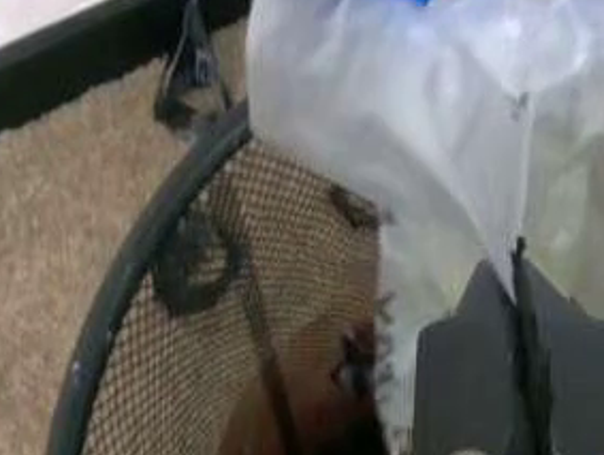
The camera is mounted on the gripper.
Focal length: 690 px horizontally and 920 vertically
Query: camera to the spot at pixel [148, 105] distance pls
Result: 534 millimetres
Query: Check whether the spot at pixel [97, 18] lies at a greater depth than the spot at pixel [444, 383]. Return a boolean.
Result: true
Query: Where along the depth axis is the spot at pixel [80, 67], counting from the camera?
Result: 522 millimetres
